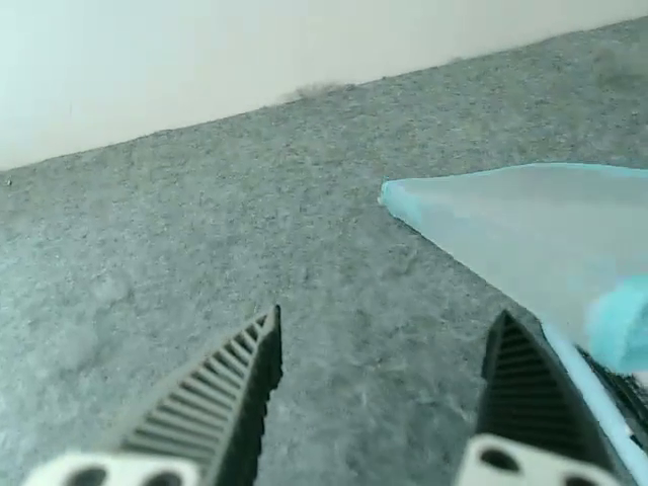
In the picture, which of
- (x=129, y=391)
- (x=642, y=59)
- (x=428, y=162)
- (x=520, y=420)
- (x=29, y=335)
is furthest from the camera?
(x=642, y=59)

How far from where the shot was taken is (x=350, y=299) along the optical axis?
0.978ft

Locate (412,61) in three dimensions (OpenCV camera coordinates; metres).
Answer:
(0.091, -0.186, 0.465)

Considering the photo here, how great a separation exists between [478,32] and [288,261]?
1.028 ft

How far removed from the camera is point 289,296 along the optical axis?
0.308 m

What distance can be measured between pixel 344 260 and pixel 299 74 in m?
0.226

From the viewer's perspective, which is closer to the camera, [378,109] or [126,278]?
[126,278]

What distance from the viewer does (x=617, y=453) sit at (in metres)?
0.218

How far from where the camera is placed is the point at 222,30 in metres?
0.414

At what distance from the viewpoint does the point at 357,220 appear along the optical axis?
13.54 inches

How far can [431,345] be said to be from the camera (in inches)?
10.56

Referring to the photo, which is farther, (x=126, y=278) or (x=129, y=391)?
(x=126, y=278)

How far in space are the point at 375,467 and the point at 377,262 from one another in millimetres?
131

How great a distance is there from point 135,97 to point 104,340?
0.810 feet

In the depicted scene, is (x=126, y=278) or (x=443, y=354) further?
(x=126, y=278)

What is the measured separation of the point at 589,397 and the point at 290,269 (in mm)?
192

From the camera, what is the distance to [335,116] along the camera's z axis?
437 mm

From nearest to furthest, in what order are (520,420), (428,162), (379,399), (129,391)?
(520,420) < (379,399) < (129,391) < (428,162)

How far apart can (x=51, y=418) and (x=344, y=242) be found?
0.215 meters

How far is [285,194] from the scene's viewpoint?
14.79 inches

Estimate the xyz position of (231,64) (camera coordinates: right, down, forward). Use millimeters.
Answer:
(-87, -171, 435)

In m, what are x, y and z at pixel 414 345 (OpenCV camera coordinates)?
(0.054, 0.060, 0.270)

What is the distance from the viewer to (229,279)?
0.325 m
